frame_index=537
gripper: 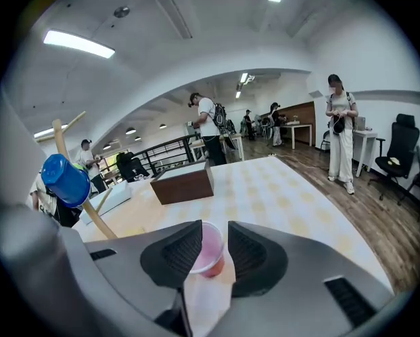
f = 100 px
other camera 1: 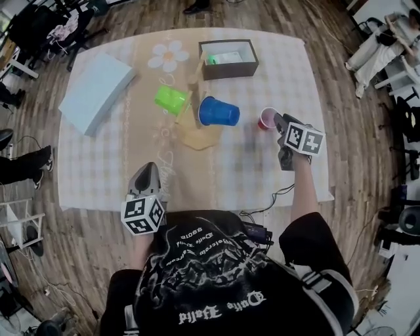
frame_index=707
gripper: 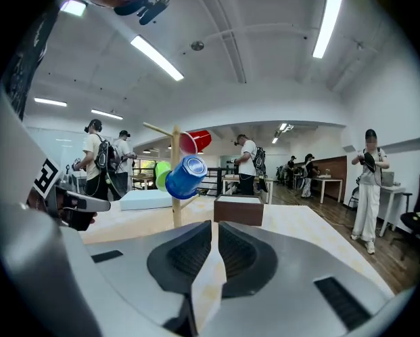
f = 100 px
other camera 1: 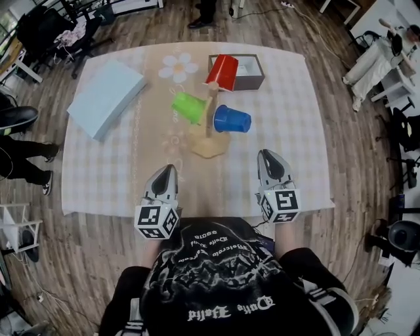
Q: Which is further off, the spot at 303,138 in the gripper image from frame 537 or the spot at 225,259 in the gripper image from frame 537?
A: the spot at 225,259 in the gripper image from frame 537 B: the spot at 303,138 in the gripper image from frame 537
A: B
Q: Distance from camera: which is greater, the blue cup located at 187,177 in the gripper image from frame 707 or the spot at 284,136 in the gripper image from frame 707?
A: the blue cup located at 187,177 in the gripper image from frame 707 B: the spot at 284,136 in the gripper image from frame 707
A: B
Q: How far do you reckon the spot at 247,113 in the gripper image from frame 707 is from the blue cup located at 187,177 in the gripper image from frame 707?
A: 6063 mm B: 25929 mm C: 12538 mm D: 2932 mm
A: D
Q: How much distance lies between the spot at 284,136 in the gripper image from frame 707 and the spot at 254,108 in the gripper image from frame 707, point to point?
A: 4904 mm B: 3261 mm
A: B
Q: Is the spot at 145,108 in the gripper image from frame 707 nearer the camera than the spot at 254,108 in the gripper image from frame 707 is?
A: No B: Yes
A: A
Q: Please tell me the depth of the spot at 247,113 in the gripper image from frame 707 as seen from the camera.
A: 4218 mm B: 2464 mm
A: B
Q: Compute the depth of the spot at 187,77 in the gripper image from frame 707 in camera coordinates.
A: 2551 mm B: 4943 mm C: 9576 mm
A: A
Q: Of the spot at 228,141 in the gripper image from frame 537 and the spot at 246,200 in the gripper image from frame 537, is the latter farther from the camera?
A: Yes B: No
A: B
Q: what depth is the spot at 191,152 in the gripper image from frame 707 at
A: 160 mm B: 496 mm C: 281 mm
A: C
